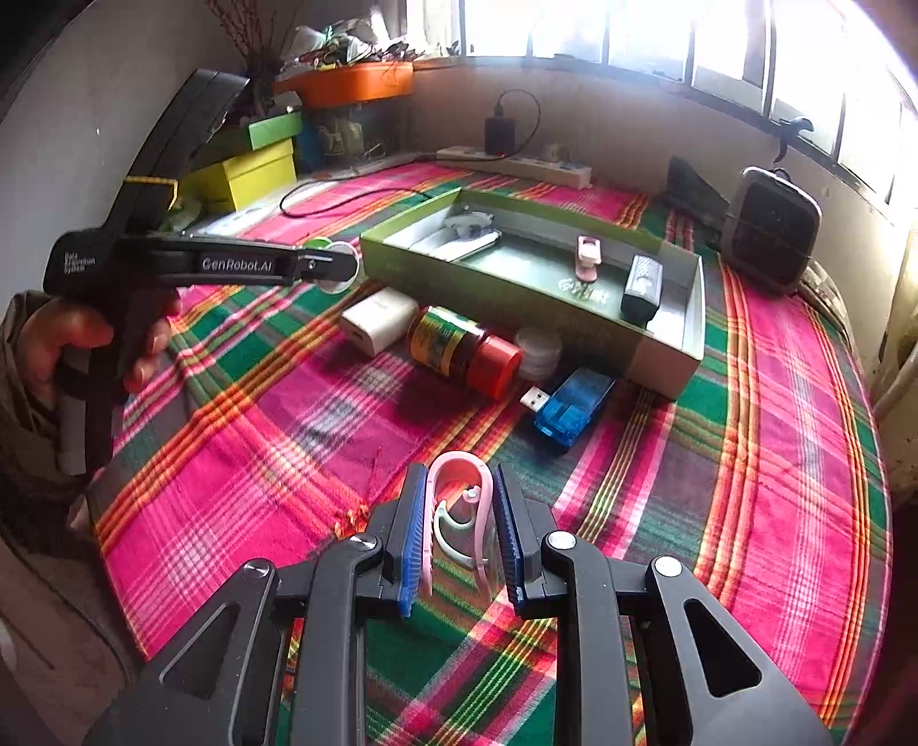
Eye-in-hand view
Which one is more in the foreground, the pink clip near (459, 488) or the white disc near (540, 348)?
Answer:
the pink clip
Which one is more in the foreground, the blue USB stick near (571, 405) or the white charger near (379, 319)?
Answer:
the blue USB stick
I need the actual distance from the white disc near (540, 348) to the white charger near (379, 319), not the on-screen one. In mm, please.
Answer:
93 millimetres
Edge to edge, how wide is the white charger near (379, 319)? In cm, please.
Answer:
5 centimetres
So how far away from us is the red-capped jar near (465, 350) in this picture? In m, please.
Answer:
0.17 metres
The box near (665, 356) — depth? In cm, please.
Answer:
17 centimetres
